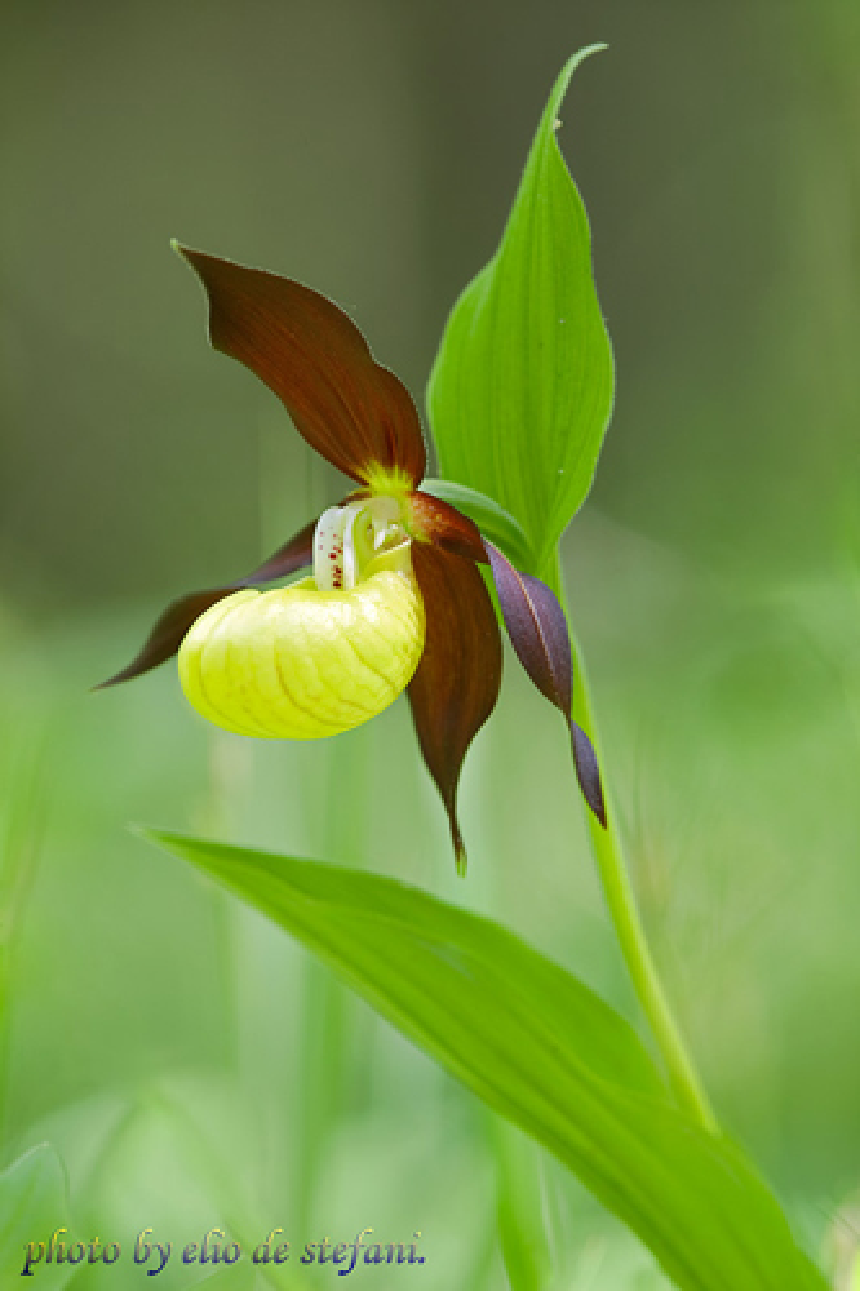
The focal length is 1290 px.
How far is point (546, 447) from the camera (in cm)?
17.1
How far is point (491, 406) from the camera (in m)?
0.178
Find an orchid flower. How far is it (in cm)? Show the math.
Pixel: (357, 564)
Opposite edges: (233, 264), (460, 868)
Apparent span = √((460 - 233)² + (868 - 264)²) = 645 px
Actual span ≈ 8.5 cm
Distance = focal length × actual span / apparent span = 1290 × 8.5 / 645 = 17.0 cm
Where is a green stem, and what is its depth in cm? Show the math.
Pixel: (628, 912)
Opposite edges: (556, 561), (701, 1124)
Apparent span = √((701 - 556)² + (1124 - 561)²) = 581 px
Actual span ≈ 7.5 cm
Distance = focal length × actual span / apparent span = 1290 × 7.5 / 581 = 16.7 cm
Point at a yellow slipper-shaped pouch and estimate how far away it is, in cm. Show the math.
Pixel: (306, 657)
Opposite edges: (184, 685), (422, 626)
Apparent span = √((422 - 184)² + (685 - 626)²) = 245 px
Actual span ≈ 3.1 cm
Distance = focal length × actual span / apparent span = 1290 × 3.1 / 245 = 16.3 cm
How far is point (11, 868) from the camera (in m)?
0.205
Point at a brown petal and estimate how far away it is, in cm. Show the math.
Pixel: (453, 670)
Opposite edges: (453, 556), (458, 868)
Apparent span = √((458 - 453)² + (868 - 556)²) = 312 px
Actual span ≈ 4.4 cm
Distance = focal length × actual span / apparent span = 1290 × 4.4 / 312 = 18.2 cm
